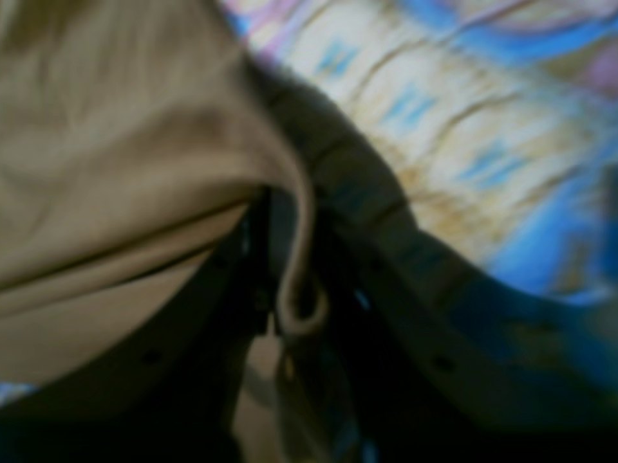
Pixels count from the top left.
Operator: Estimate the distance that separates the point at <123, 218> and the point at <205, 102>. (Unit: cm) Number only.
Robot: 5.9
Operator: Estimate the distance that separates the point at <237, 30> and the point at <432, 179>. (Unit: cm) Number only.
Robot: 8.6
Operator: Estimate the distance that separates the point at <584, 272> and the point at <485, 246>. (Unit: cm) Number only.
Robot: 2.3
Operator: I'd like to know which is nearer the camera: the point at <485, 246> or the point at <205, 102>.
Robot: point at <485, 246>
